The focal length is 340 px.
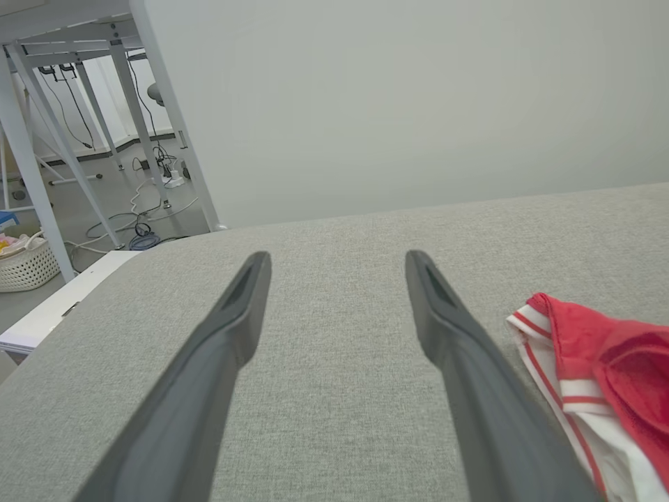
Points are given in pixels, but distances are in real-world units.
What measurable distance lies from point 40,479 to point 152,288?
0.203 metres

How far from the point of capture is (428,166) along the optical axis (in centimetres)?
66.4

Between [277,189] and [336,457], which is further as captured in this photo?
[277,189]

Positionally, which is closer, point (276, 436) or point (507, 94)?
point (276, 436)

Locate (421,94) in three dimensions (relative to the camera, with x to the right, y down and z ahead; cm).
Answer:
(15.4, -27.6, 58.9)

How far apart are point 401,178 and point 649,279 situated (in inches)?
18.00

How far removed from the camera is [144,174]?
85.17 inches

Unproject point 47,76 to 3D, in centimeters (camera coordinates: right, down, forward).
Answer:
(-182.8, -111.1, 199.3)

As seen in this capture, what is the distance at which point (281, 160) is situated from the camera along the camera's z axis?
0.677 m

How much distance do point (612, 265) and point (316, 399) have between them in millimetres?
274

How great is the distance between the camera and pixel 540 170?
2.143 ft

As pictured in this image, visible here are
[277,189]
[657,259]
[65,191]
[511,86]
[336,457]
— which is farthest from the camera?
[65,191]

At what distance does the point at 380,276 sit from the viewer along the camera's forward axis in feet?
1.074

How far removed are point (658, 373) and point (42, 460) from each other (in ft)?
1.255

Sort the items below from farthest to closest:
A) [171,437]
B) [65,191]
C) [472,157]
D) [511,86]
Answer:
[65,191], [472,157], [511,86], [171,437]

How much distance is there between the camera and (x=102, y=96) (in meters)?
2.435

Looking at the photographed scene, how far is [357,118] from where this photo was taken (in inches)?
24.41

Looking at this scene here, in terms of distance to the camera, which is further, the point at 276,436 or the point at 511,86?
the point at 511,86

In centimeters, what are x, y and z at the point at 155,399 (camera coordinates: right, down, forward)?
(-3.2, 2.7, 6.1)

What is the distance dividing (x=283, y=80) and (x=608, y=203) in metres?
0.519

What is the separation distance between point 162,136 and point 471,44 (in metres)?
2.741

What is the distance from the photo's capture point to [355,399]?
0.230 meters

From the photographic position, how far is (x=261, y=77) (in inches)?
23.24
